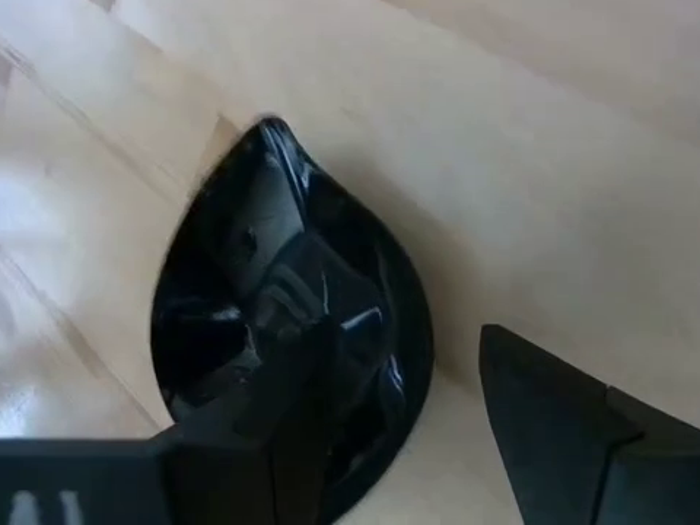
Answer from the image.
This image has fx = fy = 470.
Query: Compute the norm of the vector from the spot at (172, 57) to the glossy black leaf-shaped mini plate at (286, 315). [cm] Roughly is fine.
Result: about 12 cm
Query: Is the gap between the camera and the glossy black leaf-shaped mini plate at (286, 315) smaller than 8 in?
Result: yes
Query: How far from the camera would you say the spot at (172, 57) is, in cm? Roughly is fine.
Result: about 19 cm
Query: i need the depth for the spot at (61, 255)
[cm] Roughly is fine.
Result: about 23 cm
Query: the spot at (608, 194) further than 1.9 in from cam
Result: yes
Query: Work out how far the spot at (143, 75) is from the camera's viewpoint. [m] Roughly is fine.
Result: about 0.20 m
